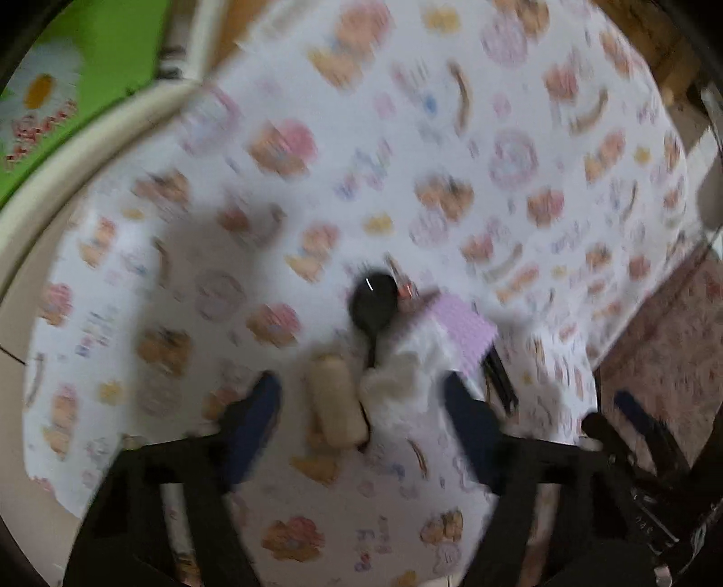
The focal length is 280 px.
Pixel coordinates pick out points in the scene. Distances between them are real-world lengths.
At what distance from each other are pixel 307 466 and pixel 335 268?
0.130 m

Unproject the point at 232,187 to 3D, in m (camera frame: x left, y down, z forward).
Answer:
(0.068, -0.061, 0.129)

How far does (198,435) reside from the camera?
0.386 feet

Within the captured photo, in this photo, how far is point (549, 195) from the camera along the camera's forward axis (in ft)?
0.466

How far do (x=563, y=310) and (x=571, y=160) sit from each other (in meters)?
0.184

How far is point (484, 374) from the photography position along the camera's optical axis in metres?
0.212

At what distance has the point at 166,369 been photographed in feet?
0.415

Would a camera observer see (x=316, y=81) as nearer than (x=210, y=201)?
Yes

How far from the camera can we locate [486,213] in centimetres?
16.1

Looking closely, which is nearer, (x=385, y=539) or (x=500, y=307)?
(x=385, y=539)

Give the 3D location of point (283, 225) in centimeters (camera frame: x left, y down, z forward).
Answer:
(4.6, -4.6, 16.0)

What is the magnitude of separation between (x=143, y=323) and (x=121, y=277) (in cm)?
4.2

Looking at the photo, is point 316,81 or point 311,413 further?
point 311,413

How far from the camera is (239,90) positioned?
8.4 cm

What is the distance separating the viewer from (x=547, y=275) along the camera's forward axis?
20.3 centimetres

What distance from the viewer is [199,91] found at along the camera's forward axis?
0.262ft

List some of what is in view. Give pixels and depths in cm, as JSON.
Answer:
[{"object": "small beige cylindrical roll", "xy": [335, 398], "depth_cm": 14.2}]
